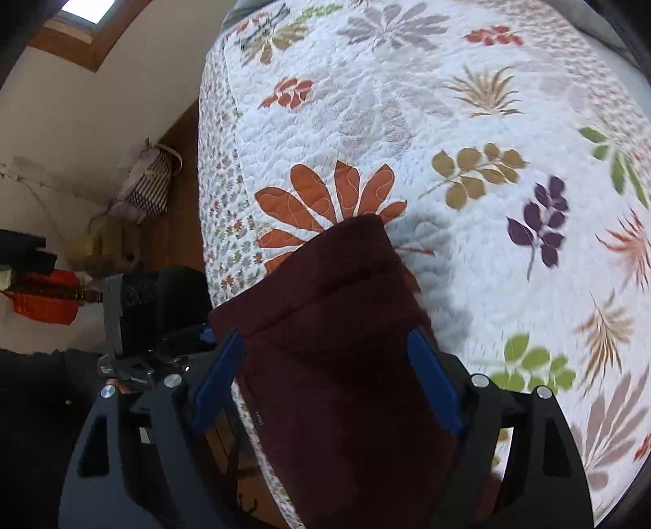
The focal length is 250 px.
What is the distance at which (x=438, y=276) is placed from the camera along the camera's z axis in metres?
0.184

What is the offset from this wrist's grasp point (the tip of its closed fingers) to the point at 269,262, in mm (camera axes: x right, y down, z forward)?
(-57, -41, 109)

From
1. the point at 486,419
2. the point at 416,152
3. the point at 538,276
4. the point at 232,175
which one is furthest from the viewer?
the point at 232,175

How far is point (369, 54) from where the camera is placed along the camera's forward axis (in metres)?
0.221

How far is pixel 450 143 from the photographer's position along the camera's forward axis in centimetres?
18.4

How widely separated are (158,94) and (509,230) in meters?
1.526

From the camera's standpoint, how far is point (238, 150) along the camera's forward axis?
279mm

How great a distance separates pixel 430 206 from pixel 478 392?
0.157m

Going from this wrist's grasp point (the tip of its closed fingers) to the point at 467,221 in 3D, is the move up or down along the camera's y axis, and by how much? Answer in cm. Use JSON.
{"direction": "up", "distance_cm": 7.3}

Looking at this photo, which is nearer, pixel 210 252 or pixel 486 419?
pixel 486 419

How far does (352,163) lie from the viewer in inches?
8.50

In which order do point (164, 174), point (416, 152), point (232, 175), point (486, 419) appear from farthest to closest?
point (164, 174)
point (232, 175)
point (416, 152)
point (486, 419)

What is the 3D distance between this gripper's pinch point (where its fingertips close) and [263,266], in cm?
13.4

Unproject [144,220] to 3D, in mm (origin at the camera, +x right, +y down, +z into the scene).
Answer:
(-1219, -311, 1320)

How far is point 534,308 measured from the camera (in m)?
0.149

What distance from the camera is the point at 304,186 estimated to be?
0.766ft

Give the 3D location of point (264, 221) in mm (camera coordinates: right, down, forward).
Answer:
(-65, -47, 249)

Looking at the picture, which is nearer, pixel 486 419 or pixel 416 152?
pixel 486 419

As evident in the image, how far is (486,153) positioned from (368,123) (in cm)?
11.4

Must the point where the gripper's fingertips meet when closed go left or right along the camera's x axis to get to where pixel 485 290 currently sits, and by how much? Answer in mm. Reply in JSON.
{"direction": "right", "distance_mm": 123}

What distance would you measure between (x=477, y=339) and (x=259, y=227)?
22.8cm

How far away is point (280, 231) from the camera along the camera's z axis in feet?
0.782

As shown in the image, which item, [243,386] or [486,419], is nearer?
[486,419]

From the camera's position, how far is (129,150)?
39.89 inches

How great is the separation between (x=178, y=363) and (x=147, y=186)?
4.144 feet

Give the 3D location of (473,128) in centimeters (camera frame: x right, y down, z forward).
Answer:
(13.6, -12.8, 17.6)

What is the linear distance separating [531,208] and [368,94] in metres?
0.194
